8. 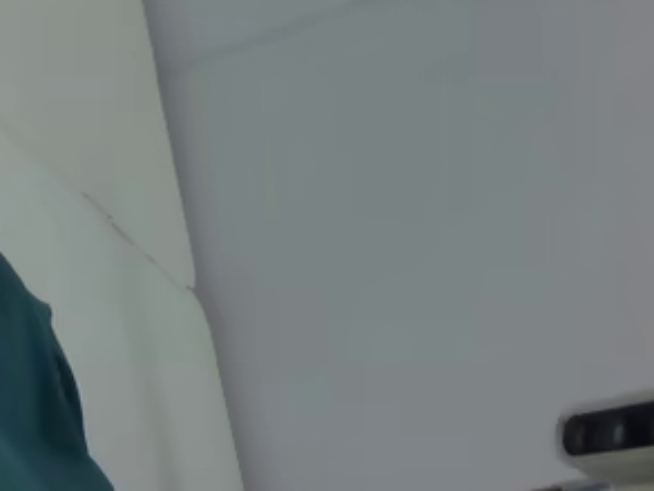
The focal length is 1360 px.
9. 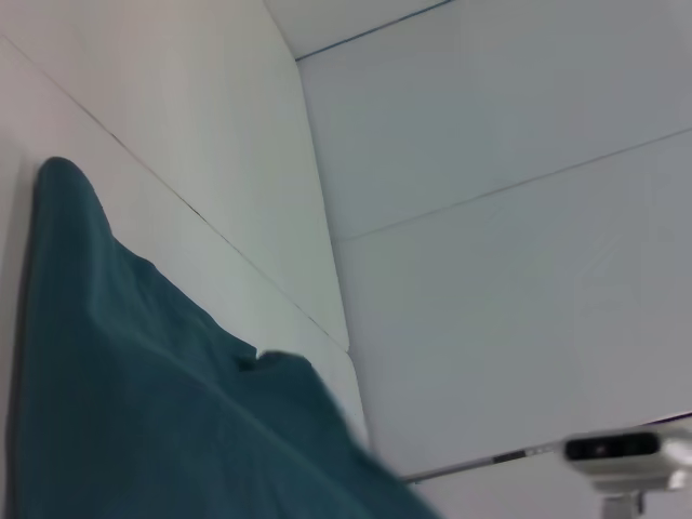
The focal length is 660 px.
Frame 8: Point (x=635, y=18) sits 96.0 cm from the camera.
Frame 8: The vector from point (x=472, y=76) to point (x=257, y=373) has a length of 25.9 cm.
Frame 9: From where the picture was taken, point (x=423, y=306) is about 97.7 cm away.
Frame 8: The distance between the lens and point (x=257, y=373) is 96.2 cm.
